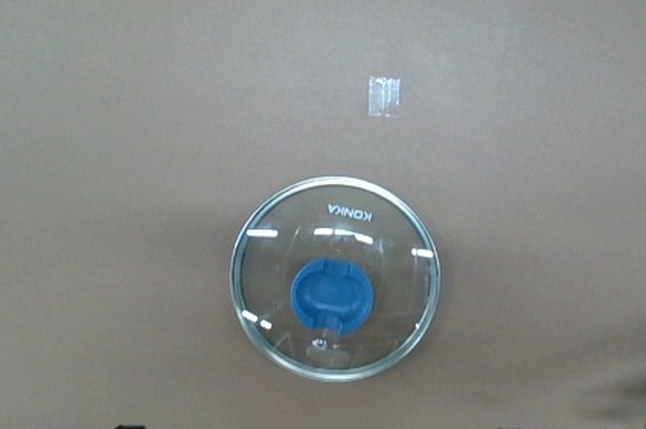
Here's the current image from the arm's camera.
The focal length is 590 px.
[INFO] pixel of the lid: (335, 300)
